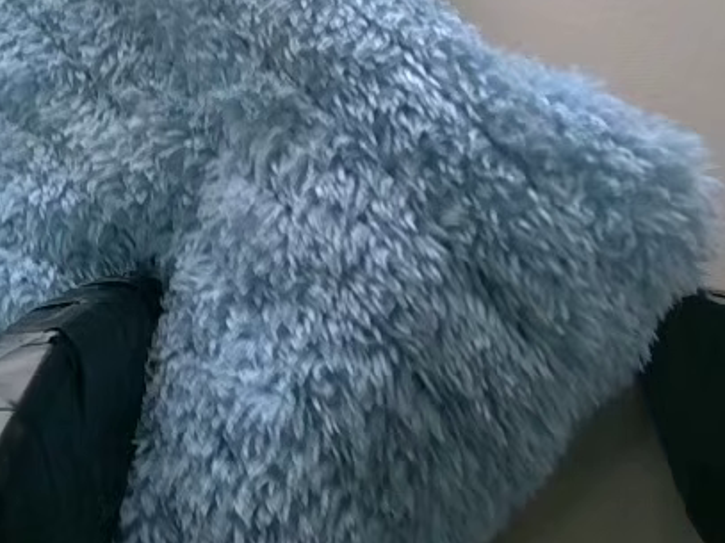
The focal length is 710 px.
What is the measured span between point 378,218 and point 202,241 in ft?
0.082

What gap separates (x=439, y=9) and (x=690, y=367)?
4.7 centimetres

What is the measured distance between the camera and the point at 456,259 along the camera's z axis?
0.071 meters

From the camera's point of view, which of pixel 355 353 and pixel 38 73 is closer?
pixel 355 353

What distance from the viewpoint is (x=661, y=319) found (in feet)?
0.261

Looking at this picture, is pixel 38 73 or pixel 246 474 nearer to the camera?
pixel 246 474

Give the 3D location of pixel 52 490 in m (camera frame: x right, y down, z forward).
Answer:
(-0.028, 0.020, 0.064)

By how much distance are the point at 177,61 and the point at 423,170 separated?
0.134 ft

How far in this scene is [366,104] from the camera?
7.5 cm

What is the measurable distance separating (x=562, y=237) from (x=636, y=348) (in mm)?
15

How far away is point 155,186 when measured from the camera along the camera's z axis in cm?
9.1

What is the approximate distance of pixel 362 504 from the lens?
69 mm

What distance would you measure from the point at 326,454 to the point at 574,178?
0.124 feet

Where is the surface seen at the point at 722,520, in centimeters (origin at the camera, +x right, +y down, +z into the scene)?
(3.7, 2.6, 7.6)

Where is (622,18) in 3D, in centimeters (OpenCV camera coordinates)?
(4.3, -4.2, 11.7)

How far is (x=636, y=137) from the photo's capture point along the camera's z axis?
7.5 cm

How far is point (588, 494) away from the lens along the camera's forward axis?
8.7 centimetres

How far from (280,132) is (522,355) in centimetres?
3.7

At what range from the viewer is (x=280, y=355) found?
0.238ft

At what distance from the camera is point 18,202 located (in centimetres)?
9.4
